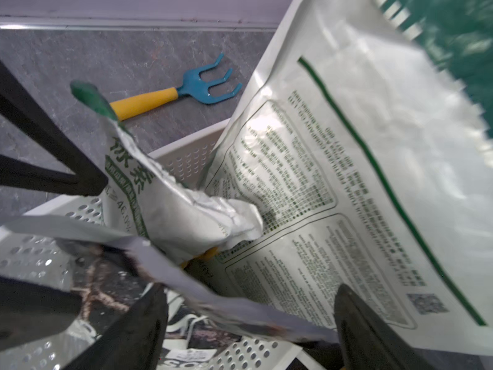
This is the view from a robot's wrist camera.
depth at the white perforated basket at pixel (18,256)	187 mm.
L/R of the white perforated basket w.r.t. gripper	Left.
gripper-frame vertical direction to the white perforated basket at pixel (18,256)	Down.
